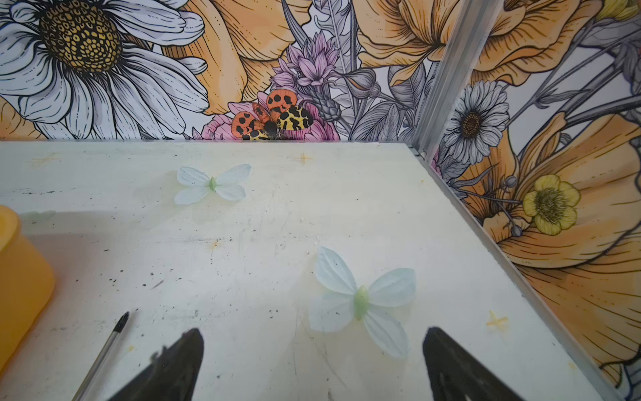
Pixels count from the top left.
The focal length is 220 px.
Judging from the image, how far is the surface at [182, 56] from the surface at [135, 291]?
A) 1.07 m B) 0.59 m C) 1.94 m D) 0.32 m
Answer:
D)
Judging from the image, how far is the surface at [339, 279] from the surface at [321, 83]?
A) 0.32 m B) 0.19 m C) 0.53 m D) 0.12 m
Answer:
A)
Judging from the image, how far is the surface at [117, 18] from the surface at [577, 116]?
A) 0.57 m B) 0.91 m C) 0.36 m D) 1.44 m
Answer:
A)
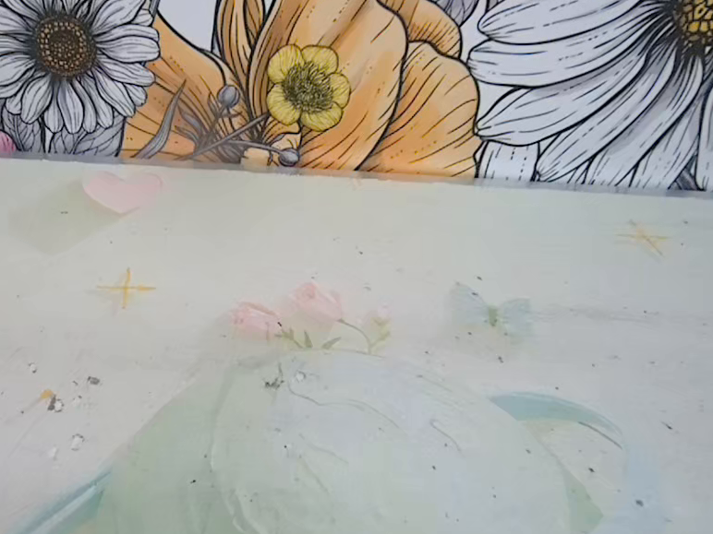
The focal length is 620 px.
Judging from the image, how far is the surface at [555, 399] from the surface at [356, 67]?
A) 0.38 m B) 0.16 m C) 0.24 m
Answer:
C)
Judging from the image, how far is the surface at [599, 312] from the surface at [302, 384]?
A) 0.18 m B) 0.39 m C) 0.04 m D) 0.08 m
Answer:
A)
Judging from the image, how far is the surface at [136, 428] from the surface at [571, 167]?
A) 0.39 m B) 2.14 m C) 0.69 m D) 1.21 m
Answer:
A)
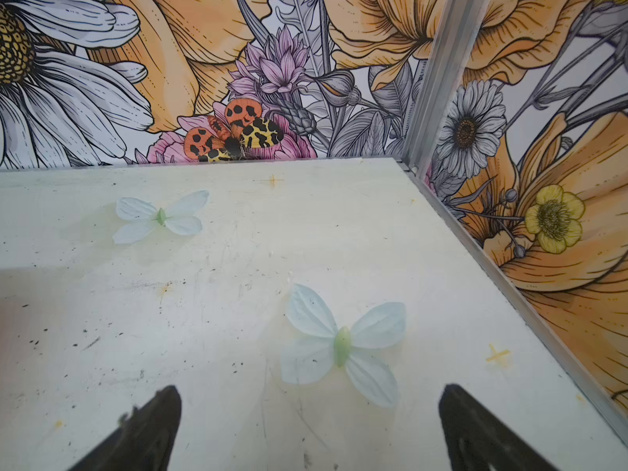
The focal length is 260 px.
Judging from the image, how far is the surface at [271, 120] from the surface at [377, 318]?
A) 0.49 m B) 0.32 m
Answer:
B)
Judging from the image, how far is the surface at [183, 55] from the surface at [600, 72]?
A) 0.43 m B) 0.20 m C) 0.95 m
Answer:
A)
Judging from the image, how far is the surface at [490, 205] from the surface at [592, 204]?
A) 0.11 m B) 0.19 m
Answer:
A)
